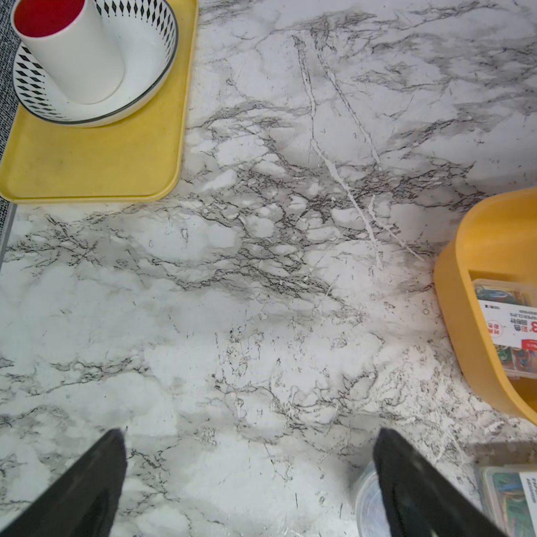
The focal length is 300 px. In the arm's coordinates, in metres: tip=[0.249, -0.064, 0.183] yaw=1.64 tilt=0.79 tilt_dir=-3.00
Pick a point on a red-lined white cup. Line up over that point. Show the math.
Red-lined white cup: at (76, 51)
Spot straight below the gripper: (260, 402)
Error right in the picture ≈ -0.182 m
Error up in the picture ≈ 0.316 m
Picture right, in the arm's axes = (cos(yaw), sin(yaw)) = (cos(1.64), sin(1.64)) = (-0.069, 0.998)
Picture up, in the arm's axes = (-sin(yaw), cos(yaw)) = (-0.998, -0.069)
Move = error right × picture right + error up × picture up = -0.182 × (-0.069, 0.998) + 0.316 × (-0.998, -0.069) = (-0.303, -0.203) m
Goal = tip + move = (0.249, -0.064) + (-0.303, -0.203) = (-0.054, -0.267) m
Length of the move = √((-0.303)² + (-0.203)²) = 0.365 m
Lined up to begin with (within 0.02 m)? 0.365 ≥ 0.02, so no
